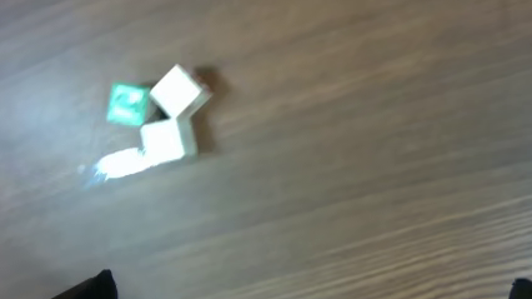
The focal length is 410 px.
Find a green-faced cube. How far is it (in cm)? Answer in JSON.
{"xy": [128, 113], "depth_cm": 31.4}
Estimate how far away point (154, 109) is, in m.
0.323
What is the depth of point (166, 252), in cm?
34.8
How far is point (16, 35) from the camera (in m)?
0.352
